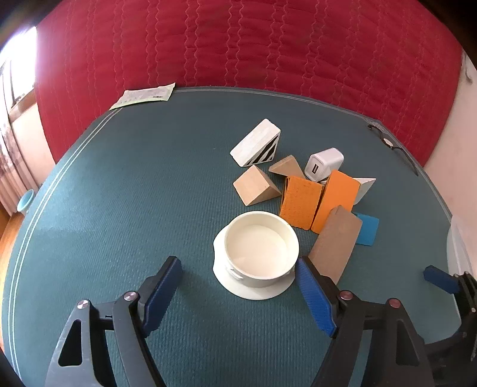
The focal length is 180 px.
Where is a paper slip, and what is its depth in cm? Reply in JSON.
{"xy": [161, 93], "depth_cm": 32.7}
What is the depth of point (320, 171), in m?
0.17
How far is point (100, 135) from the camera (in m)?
0.23
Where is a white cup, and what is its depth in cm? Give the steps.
Position in the image: (262, 247)
Endpoints: (224, 249), (298, 249)
Apparent size = 298 - 224 = 74 px
Actual size ≈ 4.6 cm
Distance = focal length · actual size / apparent size = 180 · 4.6 / 74 = 11.2 cm
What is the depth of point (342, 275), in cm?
12.6
